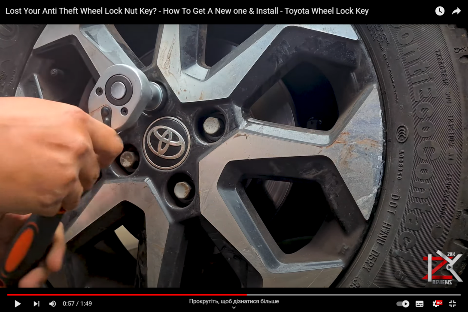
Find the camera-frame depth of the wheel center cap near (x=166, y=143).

44.8cm

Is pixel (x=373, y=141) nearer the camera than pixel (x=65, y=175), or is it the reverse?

pixel (x=65, y=175)

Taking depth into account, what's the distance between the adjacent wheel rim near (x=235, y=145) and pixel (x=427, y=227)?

19.1cm

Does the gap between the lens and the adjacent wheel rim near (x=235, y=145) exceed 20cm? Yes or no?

yes

